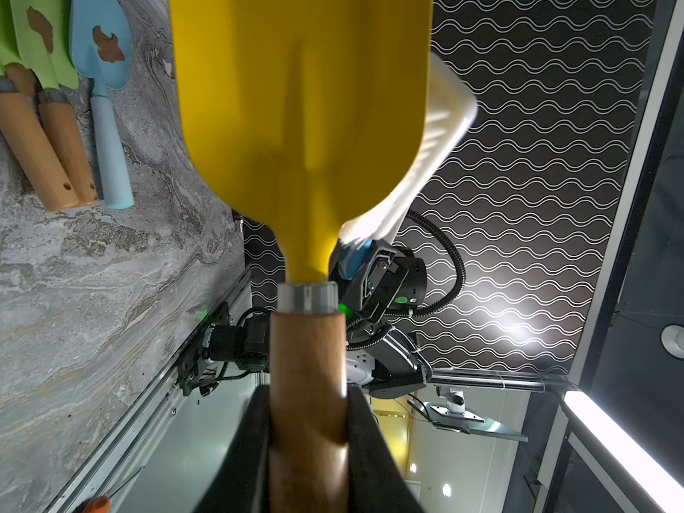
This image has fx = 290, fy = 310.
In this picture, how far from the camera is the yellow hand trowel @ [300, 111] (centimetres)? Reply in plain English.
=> That's 8.4 cm.
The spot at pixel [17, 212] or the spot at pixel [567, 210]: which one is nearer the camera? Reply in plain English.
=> The spot at pixel [17, 212], by the look of it.
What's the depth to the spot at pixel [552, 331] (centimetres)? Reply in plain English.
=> About 89.0 cm.
